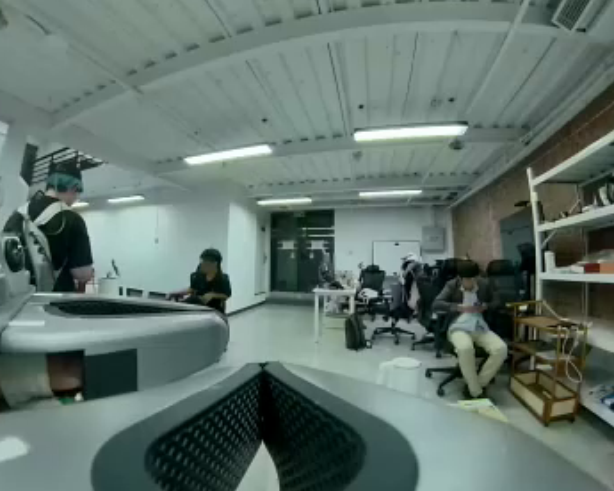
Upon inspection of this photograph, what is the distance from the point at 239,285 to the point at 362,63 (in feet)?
14.982

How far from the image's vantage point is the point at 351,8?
150.7 centimetres

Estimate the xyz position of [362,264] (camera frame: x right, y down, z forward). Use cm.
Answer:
(117.0, 39.5, 571.9)

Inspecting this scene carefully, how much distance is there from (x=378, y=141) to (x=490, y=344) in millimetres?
2640

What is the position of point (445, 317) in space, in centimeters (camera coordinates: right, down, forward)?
(130.7, 67.1, 240.6)

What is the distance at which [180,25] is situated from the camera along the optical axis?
153.0cm

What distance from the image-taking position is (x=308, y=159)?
439.5 centimetres

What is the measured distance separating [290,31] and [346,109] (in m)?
1.391

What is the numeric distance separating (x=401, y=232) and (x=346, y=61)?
415.5 centimetres

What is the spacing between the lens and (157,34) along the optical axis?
1.560 meters

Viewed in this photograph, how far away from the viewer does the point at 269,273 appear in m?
6.109

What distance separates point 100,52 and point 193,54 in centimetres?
85.1

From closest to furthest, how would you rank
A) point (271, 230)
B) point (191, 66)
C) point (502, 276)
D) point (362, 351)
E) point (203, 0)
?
point (203, 0), point (191, 66), point (502, 276), point (362, 351), point (271, 230)

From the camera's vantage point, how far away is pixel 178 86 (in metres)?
2.261

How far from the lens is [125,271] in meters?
5.266

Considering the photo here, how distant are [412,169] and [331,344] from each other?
345.6 cm

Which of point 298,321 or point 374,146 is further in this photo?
point 298,321

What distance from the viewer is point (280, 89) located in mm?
2486

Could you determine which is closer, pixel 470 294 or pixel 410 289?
pixel 470 294

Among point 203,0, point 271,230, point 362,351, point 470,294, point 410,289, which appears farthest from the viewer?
point 271,230

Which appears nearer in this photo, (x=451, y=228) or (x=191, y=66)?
(x=191, y=66)

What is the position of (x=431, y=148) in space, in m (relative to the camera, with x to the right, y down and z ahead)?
(1.951, -1.472, 3.924)

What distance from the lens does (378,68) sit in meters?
2.187
